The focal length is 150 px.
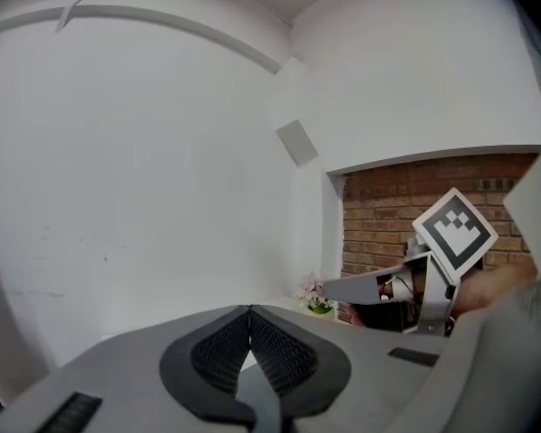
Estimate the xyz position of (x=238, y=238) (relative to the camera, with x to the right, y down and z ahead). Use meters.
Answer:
(-0.135, 0.094, 0.642)

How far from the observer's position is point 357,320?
16.7cm

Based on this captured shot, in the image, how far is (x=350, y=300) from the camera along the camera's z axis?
0.150 m

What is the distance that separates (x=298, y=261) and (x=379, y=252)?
44.6 centimetres

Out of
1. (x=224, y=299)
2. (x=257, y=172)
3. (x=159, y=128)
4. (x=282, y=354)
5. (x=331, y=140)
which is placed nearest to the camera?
(x=282, y=354)

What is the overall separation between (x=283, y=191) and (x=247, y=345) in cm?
79.8

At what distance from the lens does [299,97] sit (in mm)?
765

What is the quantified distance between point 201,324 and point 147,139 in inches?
24.47

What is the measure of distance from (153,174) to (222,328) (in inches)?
21.88

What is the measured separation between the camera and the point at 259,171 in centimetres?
74.2

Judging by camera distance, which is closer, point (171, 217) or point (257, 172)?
point (171, 217)

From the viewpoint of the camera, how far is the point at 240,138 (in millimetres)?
685

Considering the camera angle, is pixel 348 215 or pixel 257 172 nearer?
pixel 257 172

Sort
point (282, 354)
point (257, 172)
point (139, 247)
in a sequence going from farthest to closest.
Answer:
point (257, 172), point (139, 247), point (282, 354)

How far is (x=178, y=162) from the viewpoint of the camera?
48.9cm

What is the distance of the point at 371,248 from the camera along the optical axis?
0.775 metres

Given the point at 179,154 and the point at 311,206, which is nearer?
the point at 179,154

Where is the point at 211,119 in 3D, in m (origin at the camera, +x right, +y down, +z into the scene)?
(-0.246, -0.433, 0.589)

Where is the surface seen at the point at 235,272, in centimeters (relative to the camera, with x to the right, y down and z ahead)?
(-14.5, 23.9, 61.7)

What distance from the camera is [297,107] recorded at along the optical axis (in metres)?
0.742

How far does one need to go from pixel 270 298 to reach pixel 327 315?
0.335 metres

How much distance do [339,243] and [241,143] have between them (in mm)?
776

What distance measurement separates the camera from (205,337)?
58mm
